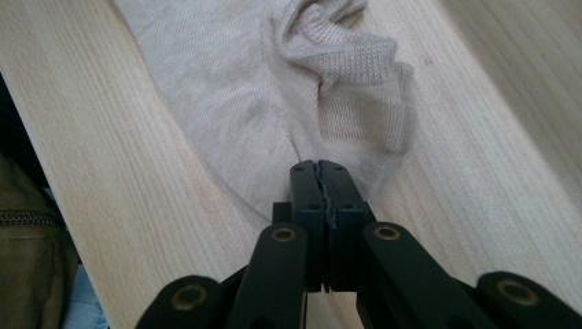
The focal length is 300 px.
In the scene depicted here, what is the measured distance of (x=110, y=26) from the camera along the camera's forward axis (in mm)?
128

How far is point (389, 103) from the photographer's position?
9.4 cm

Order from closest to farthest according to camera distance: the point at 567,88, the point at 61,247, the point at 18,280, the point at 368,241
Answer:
the point at 368,241, the point at 567,88, the point at 18,280, the point at 61,247

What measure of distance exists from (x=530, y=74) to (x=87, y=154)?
0.585 ft

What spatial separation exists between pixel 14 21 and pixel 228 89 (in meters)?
0.104

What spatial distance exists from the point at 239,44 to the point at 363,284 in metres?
0.101

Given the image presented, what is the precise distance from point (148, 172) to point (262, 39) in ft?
0.232

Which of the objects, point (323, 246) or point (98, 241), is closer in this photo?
point (323, 246)

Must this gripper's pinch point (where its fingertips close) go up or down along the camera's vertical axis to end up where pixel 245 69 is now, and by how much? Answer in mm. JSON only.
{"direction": "up", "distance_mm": 45}

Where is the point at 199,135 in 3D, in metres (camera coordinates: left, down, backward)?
(0.037, -0.012, -0.120)

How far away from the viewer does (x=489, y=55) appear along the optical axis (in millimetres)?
113

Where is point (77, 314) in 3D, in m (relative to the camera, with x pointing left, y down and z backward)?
(0.139, 0.098, -0.193)

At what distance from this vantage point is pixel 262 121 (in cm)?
11.8

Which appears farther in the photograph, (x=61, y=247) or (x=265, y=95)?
(x=61, y=247)

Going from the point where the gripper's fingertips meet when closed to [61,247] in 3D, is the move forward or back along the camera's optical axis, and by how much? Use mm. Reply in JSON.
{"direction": "forward", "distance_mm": 77}

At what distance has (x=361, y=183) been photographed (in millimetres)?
99

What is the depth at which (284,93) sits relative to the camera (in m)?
0.111

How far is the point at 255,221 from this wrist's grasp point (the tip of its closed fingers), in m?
0.027

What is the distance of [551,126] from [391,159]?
0.203 ft

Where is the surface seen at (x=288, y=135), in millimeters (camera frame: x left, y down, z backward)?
(1, -11, -108)

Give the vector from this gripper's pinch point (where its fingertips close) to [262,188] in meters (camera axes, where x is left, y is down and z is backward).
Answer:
(0.020, 0.003, -0.003)

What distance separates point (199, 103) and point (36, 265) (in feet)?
0.489

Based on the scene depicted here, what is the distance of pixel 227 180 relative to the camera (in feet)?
0.386

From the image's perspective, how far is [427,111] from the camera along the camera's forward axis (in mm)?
113

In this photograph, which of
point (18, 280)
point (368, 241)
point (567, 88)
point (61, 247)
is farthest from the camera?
point (61, 247)

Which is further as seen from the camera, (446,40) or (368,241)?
(446,40)

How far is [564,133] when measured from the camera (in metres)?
0.108
